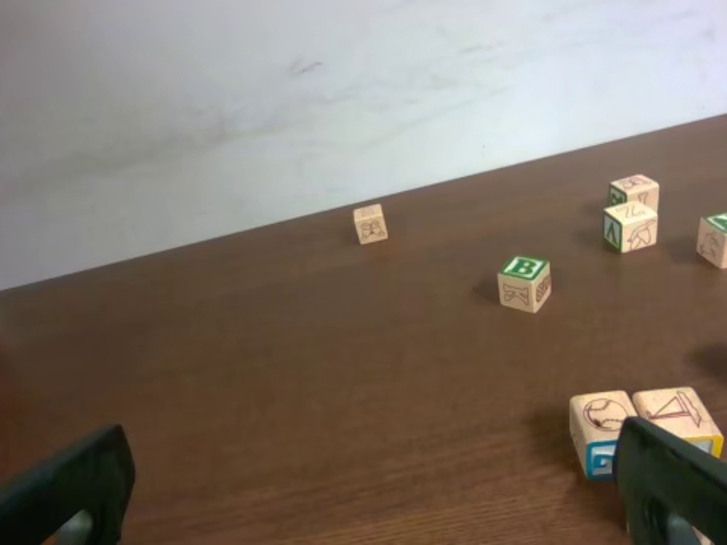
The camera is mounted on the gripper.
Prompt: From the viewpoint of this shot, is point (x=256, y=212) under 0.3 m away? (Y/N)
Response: N

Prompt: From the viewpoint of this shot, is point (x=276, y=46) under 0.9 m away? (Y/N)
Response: Y

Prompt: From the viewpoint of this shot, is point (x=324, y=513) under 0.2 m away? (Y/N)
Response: N

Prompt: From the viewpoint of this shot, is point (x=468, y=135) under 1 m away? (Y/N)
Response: Y

